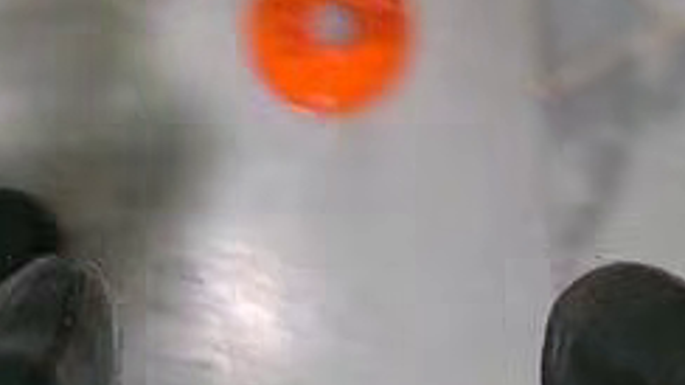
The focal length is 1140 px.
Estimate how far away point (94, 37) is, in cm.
62.7
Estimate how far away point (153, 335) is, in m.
0.641
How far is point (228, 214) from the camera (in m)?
0.638
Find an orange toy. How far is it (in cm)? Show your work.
Pixel: (332, 35)
Endpoints: (251, 29), (408, 23)
Apparent size = sqrt((408 - 251)**2 + (29 - 23)**2) = 157 px
True size ~ 8.7 cm
Depth = focal length * true size / apparent size = 1140 * 8.7 / 157 = 63.2 cm
